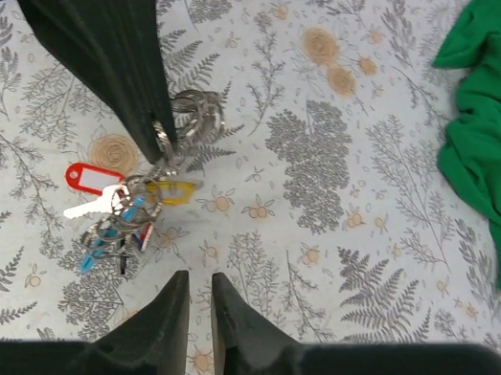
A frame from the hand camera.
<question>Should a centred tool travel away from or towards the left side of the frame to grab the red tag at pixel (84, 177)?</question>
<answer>towards</answer>
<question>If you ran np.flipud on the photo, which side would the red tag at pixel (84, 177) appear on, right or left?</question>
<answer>left</answer>
